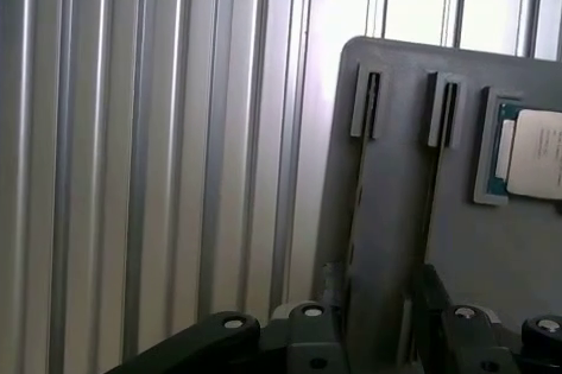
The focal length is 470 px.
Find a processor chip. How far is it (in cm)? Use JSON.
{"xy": [550, 149], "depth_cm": 22.6}
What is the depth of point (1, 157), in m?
0.24
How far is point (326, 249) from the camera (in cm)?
24.4
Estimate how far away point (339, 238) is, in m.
0.24
